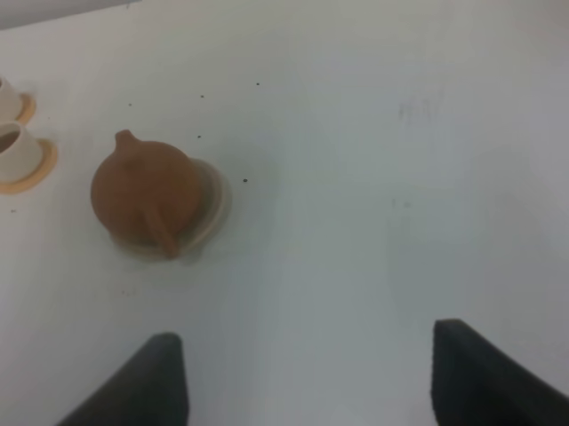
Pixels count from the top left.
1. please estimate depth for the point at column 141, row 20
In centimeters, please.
Estimated at 72.5 cm.
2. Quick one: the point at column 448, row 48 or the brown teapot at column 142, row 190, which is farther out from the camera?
The point at column 448, row 48 sits farther back.
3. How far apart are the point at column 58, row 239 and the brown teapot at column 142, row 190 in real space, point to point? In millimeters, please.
About 138 mm apart.
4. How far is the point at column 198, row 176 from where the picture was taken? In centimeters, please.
Estimated at 48.4 cm.
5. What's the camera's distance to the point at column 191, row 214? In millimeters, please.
The depth is 451 mm.
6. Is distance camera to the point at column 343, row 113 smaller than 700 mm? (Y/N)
Y
